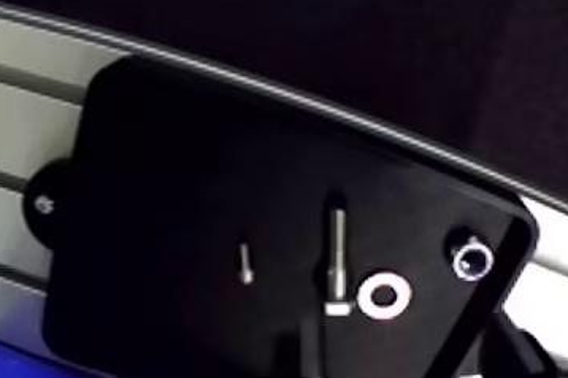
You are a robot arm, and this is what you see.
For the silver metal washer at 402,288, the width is 2.4 cm.
